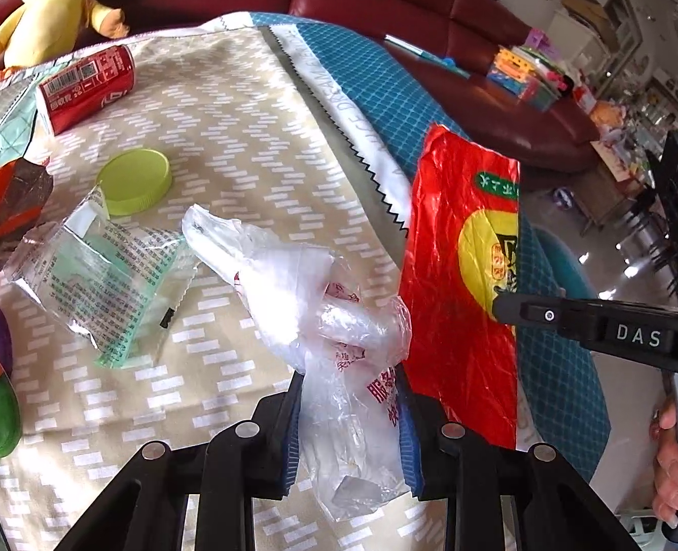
Tell me the distance from the viewpoint to the spot at pixel (170,296). Give it in centimetres.
14.2 cm
Who's farther from the camera here, the spot at pixel (553,239) or the spot at pixel (546,303)?
the spot at pixel (553,239)
Distance from the spot at pixel (546,303) to the spot at pixel (261,433)? Give it in centimetres.
14.3 cm
